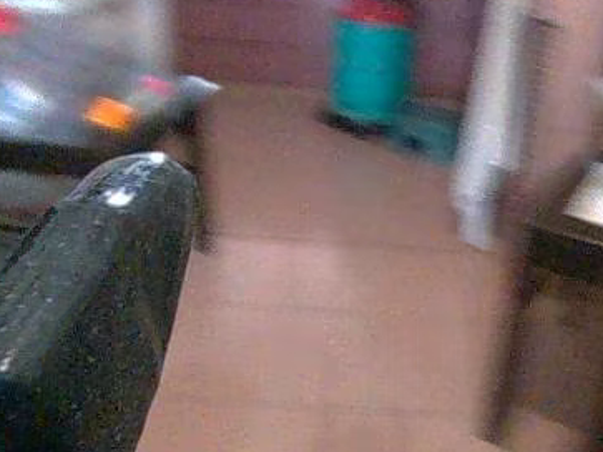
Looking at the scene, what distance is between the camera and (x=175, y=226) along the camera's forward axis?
91 mm

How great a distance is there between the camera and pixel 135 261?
3.08 inches

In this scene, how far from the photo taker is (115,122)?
1.213m

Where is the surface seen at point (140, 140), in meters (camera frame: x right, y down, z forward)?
(-0.275, -0.149, 1.198)

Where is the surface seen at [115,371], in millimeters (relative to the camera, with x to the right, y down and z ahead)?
(-20, 15, 76)

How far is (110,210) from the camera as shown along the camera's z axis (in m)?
0.079

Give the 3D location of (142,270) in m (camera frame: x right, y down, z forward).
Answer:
(-0.018, 0.005, 0.081)

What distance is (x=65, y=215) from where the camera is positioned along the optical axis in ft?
0.261

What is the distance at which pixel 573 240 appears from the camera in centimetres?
87.8

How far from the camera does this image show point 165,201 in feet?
0.290

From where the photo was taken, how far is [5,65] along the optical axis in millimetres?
1088

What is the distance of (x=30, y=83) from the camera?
1110 millimetres
